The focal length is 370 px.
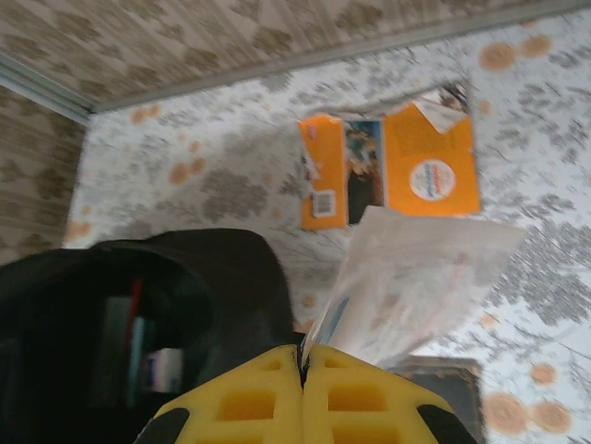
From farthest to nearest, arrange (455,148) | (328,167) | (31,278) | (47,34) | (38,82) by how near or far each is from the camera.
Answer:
(38,82), (47,34), (328,167), (455,148), (31,278)

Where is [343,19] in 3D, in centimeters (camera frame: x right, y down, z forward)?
(6.8, -28.9, 52.0)

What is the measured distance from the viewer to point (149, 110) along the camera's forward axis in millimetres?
703

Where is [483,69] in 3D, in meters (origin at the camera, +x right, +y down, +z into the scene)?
(0.233, -0.189, 0.450)

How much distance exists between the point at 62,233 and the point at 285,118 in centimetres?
57.0

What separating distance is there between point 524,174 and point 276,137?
33.3cm

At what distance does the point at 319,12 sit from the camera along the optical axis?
51.2 cm

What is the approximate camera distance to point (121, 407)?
44.2cm

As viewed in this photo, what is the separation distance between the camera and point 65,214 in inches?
31.32

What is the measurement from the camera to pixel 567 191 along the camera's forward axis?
0.383 metres

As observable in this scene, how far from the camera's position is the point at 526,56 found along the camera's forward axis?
0.430 meters

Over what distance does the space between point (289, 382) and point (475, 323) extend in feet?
1.264

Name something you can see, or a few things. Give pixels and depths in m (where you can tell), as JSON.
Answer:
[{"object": "bag", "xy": [182, 281], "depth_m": 0.470}, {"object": "thin white booklet", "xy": [416, 281]}]

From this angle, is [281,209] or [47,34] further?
[47,34]

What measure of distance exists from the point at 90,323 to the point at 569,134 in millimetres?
600

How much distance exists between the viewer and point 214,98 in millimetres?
637

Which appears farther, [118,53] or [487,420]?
[118,53]

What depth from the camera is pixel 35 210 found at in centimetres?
74.1
